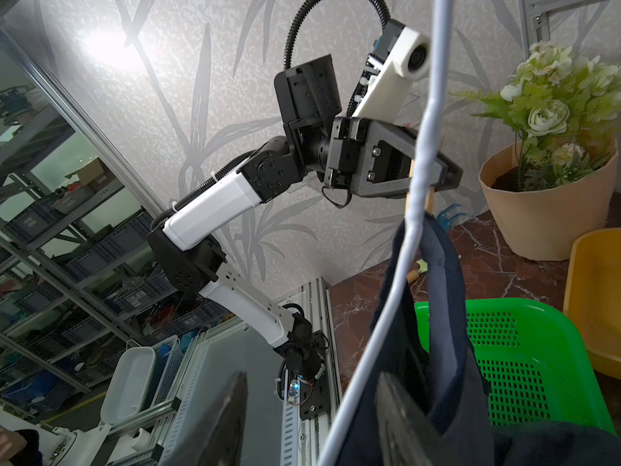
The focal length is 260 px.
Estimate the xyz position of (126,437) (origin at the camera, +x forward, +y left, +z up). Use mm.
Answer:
(801, 565, -586)

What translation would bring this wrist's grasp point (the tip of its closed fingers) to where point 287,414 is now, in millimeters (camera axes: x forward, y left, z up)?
(485, 53, -324)

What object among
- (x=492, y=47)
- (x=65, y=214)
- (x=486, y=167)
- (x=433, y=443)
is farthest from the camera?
(x=65, y=214)

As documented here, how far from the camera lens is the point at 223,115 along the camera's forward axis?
2.186 ft

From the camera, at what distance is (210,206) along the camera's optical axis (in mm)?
372

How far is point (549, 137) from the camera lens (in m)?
0.46

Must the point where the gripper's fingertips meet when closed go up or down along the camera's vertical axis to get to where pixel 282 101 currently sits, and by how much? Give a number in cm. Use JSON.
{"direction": "up", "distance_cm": 19.4}

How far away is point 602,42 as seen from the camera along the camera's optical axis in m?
0.49

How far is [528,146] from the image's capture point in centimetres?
48.8

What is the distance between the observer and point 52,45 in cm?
58.8

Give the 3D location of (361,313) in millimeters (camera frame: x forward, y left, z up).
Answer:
(687, -136, -198)

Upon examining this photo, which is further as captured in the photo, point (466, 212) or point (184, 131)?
point (466, 212)

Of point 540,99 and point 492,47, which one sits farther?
point 492,47

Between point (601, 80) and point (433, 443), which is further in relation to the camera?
point (601, 80)

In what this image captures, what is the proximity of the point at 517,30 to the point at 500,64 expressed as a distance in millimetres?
65

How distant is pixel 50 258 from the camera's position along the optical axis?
218.3 centimetres

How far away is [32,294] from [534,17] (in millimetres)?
3492

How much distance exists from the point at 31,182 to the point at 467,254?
129.87 inches

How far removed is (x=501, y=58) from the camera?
24.78 inches

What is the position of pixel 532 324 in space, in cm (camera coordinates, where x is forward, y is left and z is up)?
(40.2, -34.3, -13.2)

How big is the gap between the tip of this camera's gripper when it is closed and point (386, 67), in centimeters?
24.5

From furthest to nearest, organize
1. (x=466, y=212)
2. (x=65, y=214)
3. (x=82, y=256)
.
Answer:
(x=82, y=256)
(x=65, y=214)
(x=466, y=212)

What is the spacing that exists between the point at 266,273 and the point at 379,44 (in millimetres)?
743

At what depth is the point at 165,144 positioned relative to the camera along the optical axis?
0.69 m

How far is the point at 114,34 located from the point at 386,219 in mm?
800

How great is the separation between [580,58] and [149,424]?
1.28 meters

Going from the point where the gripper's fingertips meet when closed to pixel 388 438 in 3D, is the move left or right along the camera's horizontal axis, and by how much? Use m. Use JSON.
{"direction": "right", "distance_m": 0.022}
